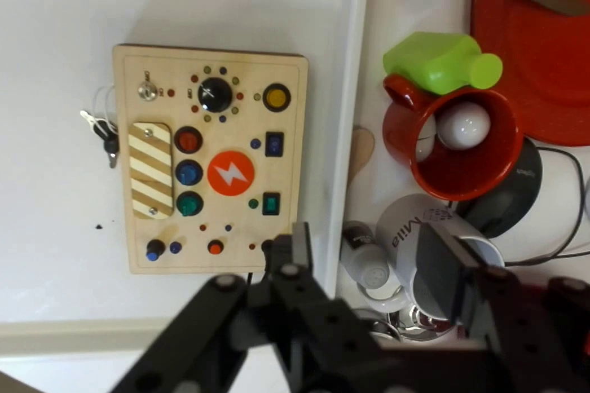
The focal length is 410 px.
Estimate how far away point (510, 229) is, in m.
0.445
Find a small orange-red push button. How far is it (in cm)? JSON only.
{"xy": [215, 247], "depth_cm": 37.1}
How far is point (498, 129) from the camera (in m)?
0.332
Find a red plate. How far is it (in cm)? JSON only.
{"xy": [563, 73], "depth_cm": 38.5}
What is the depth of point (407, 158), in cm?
33.5
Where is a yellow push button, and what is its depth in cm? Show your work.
Pixel: (276, 98)
Opposite edges: (277, 83), (277, 111)
Apparent span = 111 - 83 = 28 px
Actual span ≈ 2.3 cm
Distance from the camera = focal length × actual span / apparent span = 410 × 2.3 / 28 = 33.7 cm
